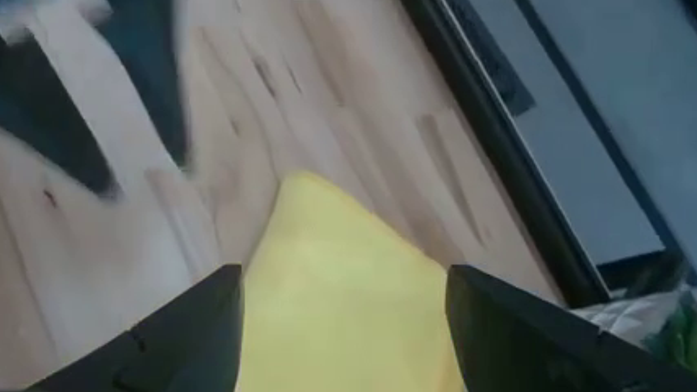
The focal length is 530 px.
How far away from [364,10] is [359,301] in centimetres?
23.1

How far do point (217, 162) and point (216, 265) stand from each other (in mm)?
65

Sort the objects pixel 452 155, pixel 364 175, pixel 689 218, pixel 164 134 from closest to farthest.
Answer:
pixel 164 134 < pixel 364 175 < pixel 452 155 < pixel 689 218

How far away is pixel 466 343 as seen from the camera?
99mm

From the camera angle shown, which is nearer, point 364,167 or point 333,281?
point 333,281

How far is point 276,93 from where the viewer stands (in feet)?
1.172

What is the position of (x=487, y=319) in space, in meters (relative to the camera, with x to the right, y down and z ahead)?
(0.023, 0.020, 0.091)

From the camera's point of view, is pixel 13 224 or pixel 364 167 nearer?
pixel 13 224

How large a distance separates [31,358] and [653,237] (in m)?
1.916

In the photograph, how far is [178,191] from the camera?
30.5 cm

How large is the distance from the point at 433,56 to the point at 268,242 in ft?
0.702

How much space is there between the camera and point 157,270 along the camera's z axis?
0.936 feet

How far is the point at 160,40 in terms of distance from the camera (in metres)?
0.170

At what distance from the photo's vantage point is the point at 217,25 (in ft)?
1.166

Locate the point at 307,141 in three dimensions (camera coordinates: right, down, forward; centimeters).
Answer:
(-2.8, -3.7, 35.6)

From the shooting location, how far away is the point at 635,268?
1.417 feet

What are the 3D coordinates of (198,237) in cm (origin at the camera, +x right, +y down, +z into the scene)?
(-8.8, 2.4, 30.2)

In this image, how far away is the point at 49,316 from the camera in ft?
0.835

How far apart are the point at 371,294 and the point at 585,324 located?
24.6 centimetres

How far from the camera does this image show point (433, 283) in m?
0.345

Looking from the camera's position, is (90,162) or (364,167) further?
(364,167)

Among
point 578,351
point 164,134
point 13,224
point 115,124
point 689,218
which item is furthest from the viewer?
point 689,218

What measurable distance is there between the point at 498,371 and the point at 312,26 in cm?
34.3
